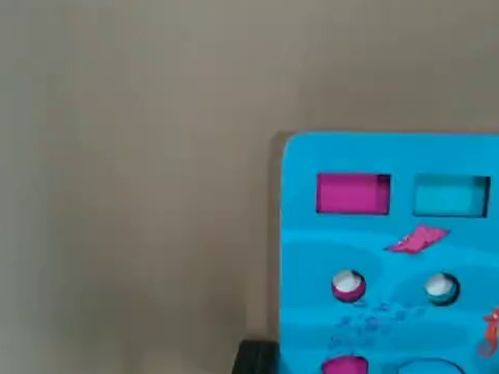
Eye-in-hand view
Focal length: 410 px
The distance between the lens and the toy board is 0.14 metres.
